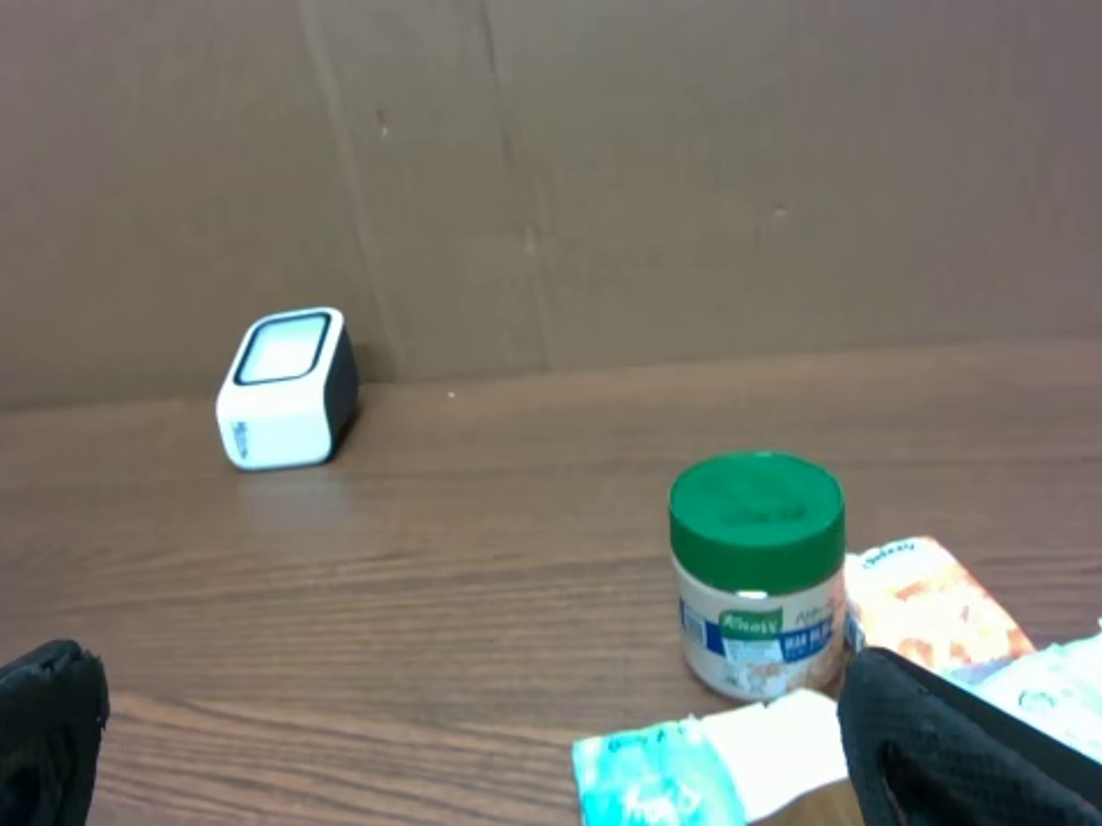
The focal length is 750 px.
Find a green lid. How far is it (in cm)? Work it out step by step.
Pixel: (756, 508)
Opposite edges: (671, 523), (843, 523)
Span in the image = 843 - 671 = 172 px
Real span ≈ 6.1 cm
Distance from the camera = focal length · real span / span in the image = 750 · 6.1 / 172 = 26.6 cm
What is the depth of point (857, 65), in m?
0.48
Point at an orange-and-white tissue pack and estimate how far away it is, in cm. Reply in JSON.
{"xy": [924, 611], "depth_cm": 29.5}
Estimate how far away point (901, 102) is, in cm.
48.3
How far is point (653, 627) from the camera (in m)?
0.35
